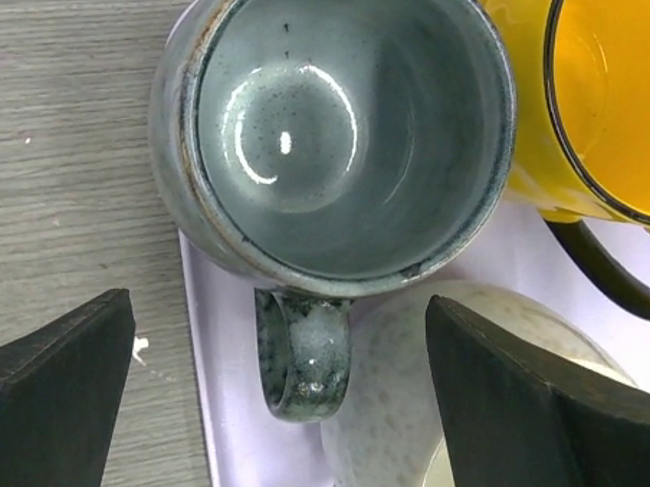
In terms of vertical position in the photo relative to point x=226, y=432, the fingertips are further up.
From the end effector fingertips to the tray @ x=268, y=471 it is 0.11 meters.
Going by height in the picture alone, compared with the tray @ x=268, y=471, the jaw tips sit higher.
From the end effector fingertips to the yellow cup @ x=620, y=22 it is 0.16 meters.
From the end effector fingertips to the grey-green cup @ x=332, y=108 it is 0.09 meters.
